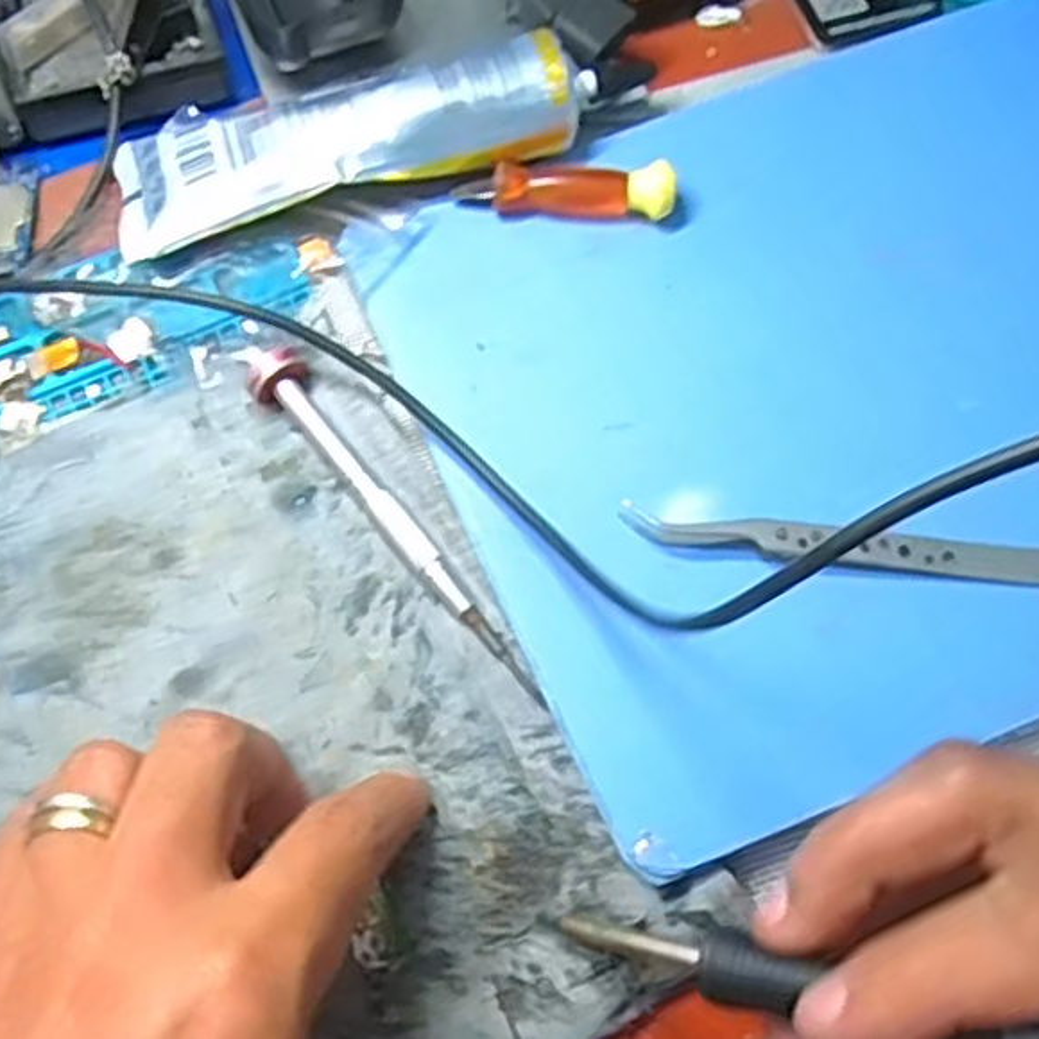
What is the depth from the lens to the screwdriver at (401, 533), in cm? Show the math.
Edges: (241, 359), (542, 695)
Physical span across the line of sight ≈ 12.2 cm
Apparent span = sqrt((542 - 241)^2 + (695 - 359)^2) = 451 px
Focal length ≈ 1070 px
Distance from the camera = focal length * physical span / apparent span = 1070 * 12.2 / 451 = 28.9 cm
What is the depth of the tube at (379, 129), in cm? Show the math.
Edges: (121, 197), (579, 77)
Physical span across the line of sight ≈ 14.5 cm
Apparent span = sqrt((579 - 121)^2 + (197 - 77)^2) = 473 px
Distance from the camera = focal length * physical span / apparent span = 1070 * 14.5 / 473 = 32.8 cm
